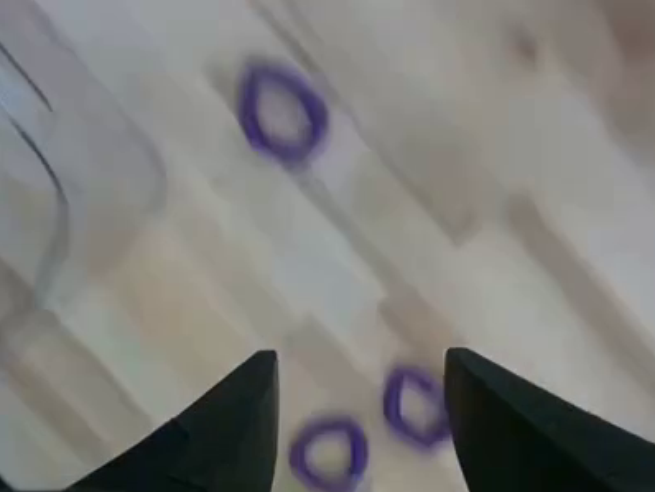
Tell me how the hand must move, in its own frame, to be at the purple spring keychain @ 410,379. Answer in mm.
Right: 40 mm, down: 99 mm, forward: 173 mm.

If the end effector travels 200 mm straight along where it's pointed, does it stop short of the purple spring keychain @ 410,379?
No.

